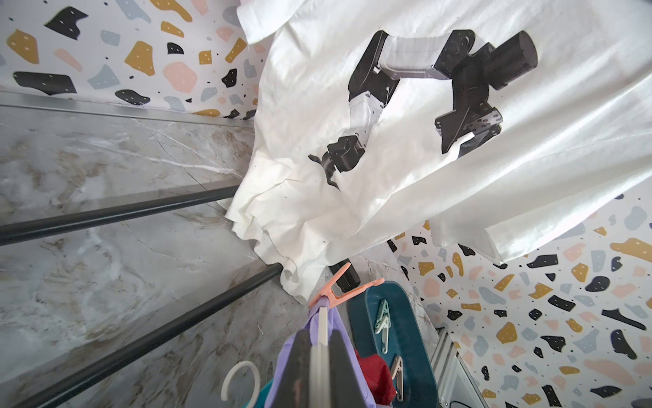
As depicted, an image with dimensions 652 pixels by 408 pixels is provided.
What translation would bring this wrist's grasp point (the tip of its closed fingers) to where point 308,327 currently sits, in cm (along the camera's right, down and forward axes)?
(-0.6, -0.3, 0.4)

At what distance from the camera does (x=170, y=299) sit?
0.309 m

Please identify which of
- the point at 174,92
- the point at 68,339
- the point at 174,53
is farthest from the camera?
the point at 174,92

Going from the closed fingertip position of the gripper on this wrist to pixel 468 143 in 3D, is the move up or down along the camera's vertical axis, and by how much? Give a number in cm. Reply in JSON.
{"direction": "up", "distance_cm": 12.3}

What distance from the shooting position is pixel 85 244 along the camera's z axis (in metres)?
0.277

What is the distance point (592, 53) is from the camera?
20.5cm

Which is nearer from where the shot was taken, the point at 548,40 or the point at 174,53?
the point at 548,40

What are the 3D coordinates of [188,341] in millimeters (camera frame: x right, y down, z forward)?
(-177, 159, 302)

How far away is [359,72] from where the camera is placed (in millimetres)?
283

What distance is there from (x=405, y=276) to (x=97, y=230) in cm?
71.0

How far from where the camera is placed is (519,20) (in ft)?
0.707

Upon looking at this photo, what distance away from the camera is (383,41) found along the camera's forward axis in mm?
257

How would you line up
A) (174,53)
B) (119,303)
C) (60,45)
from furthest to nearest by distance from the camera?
(174,53) → (60,45) → (119,303)

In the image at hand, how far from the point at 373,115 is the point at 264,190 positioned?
0.227 metres

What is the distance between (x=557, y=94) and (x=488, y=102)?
0.055 metres

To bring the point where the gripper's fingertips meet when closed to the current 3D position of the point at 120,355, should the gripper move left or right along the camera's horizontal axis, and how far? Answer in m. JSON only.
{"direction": "left", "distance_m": 0.217}

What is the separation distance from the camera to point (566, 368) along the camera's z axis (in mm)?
562

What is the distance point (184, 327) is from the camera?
290 millimetres

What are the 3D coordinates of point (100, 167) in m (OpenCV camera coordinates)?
(-0.314, -0.060, 0.323)

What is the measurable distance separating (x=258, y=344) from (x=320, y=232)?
205 mm

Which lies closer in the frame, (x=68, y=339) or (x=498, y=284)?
(x=68, y=339)

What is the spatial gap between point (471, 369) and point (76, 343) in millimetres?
903

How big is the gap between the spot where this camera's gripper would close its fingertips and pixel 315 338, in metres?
0.014

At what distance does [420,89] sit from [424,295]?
0.649m

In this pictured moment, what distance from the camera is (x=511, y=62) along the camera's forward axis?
0.733ft

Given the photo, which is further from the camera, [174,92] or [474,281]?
[474,281]

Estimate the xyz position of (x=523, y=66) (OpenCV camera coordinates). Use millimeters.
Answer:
(191, -129, 216)
